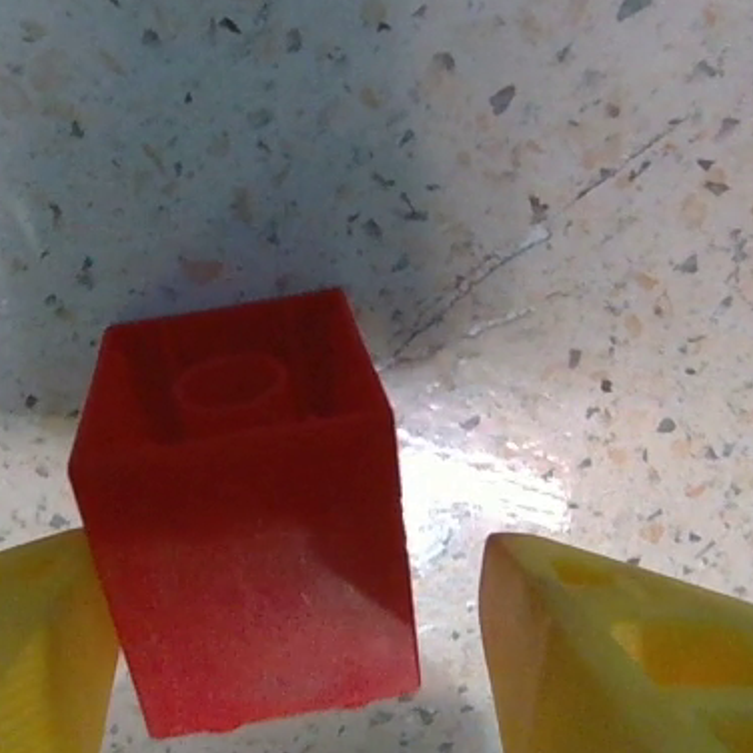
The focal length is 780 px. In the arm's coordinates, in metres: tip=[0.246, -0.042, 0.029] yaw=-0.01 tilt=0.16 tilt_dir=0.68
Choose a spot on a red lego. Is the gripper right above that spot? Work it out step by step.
Red lego: pixel (235, 463)
Spot straight below the gripper: (300, 573)
Error right in the image ≈ -0.007 m
Error up in the image ≈ 0.023 m
Image right, in the arm's axes = (cos(yaw), sin(yaw)) = (cos(-0.01), sin(-0.01)) = (1.000, -0.010)
Image up, in the arm's axes = (-sin(yaw), cos(yaw)) = (0.010, 1.000)
Move = error right × image right + error up × image up = -0.007 × (1.000, -0.010) + 0.023 × (0.010, 1.000) = (-0.007, 0.023) m
Target = tip + move = (0.246, -0.042) + (-0.007, 0.023) = (0.239, -0.019) m
Distance to move = √((-0.007)² + 0.023²) = 0.024 m
Lined up (within 0.02 m)? 0.024 ≥ 0.02, so no
